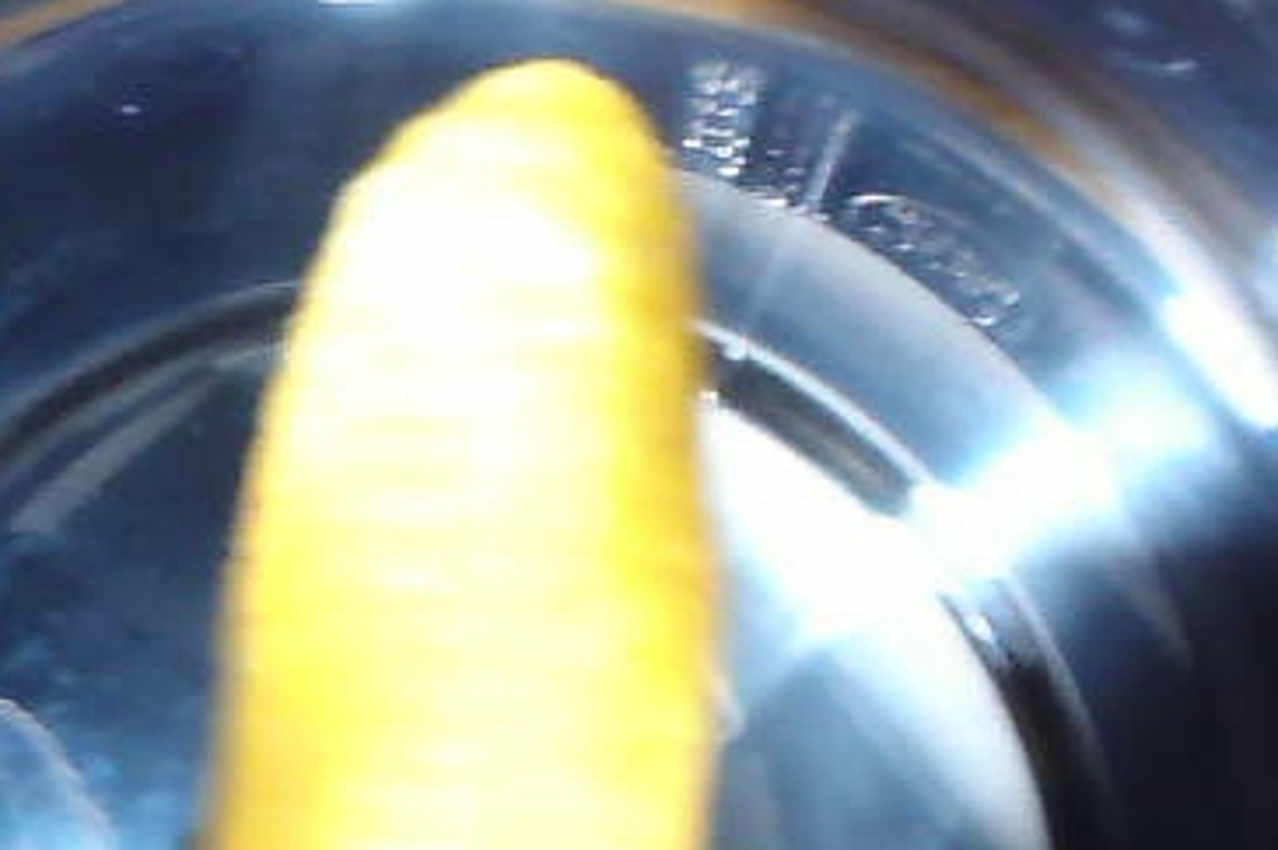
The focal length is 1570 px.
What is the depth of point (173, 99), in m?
0.136
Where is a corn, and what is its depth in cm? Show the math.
Location: (463, 844)
Opposite edges: (216, 776), (706, 803)
Apparent size = sqrt((706 - 216)^2 + (803 - 776)^2) = 491 px
True size ≈ 3.2 cm
Depth = focal length * true size / apparent size = 1570 * 3.2 / 491 = 10.2 cm
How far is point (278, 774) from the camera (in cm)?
10.1
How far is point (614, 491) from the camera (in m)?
0.103
